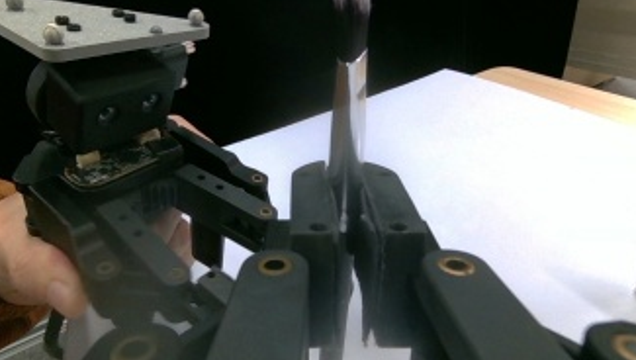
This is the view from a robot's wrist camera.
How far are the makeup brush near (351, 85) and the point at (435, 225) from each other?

About 260 mm

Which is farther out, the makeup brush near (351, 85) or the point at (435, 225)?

The point at (435, 225)

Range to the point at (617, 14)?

About 1365 mm

